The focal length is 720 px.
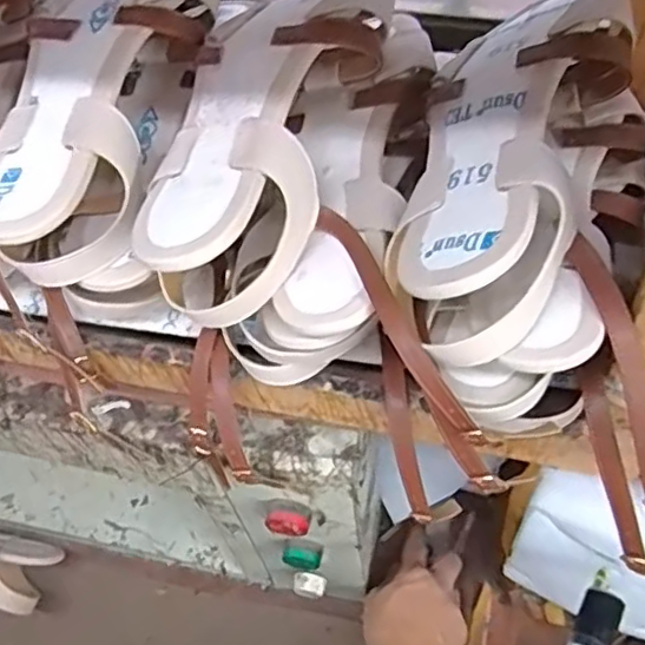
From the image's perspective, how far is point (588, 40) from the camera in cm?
31.5

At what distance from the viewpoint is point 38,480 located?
704 millimetres

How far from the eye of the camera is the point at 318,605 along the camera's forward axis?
24.77 inches

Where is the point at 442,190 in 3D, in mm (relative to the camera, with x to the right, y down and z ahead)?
(51, -56, 305)

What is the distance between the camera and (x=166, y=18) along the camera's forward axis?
36.8 centimetres

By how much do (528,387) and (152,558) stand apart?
1.523ft

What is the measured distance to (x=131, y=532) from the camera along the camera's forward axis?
67.0cm

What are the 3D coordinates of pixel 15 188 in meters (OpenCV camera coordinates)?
(-0.140, -0.061, 0.329)

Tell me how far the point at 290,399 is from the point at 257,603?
1.069 ft

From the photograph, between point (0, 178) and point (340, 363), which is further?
point (340, 363)

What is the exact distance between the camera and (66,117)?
13.67 inches

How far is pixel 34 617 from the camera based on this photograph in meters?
0.631

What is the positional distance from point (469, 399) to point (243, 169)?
5.50 inches

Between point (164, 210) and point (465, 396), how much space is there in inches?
6.07

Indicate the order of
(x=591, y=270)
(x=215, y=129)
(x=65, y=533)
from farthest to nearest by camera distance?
(x=65, y=533) > (x=215, y=129) > (x=591, y=270)

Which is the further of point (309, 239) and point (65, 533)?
point (65, 533)

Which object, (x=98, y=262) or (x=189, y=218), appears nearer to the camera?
(x=189, y=218)

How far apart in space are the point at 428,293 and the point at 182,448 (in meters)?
0.219

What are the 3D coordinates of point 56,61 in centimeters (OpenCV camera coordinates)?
(-13.4, -13.1, 36.5)

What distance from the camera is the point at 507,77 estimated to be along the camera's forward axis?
0.324m

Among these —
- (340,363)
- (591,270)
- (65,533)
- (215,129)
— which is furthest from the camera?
(65,533)

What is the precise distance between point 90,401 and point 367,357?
183 mm

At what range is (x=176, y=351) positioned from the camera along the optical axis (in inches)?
15.35
